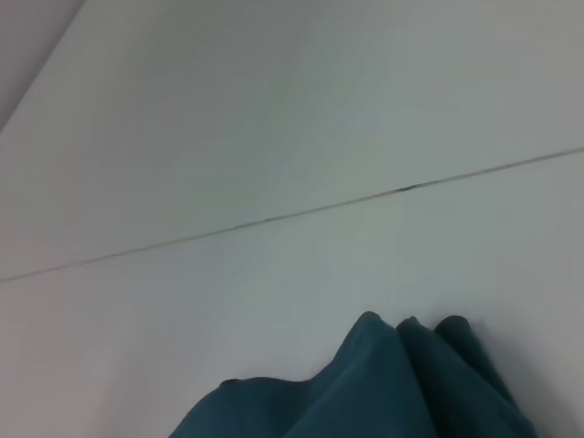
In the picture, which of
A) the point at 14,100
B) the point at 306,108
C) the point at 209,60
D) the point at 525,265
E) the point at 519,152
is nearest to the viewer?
the point at 525,265

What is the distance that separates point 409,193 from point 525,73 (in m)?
0.103

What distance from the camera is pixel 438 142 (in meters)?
0.446

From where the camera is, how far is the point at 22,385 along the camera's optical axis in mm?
569

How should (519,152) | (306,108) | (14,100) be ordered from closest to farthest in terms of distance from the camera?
(519,152) < (306,108) < (14,100)

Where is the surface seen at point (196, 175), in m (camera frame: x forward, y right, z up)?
(0.605, -0.080, 0.037)

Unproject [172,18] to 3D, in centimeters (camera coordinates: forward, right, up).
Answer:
(87.9, -14.6, 24.6)

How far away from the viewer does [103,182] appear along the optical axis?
710 millimetres

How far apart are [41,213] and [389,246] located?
0.468 meters

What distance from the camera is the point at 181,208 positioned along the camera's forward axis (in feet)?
1.928

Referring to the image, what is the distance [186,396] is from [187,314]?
2.66 inches

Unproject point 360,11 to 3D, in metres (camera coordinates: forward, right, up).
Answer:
(0.608, 0.058, 0.178)

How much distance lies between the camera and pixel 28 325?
24.57 inches

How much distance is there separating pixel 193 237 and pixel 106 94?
1.229ft

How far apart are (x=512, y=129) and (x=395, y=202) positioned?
0.081 meters

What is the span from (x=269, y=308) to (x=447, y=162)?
0.465 feet

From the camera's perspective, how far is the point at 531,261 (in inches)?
13.78

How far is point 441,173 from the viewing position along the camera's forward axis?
0.427 m

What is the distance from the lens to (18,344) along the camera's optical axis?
616 mm

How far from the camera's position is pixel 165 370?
18.61 inches

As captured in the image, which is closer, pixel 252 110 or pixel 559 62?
pixel 559 62

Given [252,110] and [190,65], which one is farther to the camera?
[190,65]

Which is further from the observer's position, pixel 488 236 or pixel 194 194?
pixel 194 194
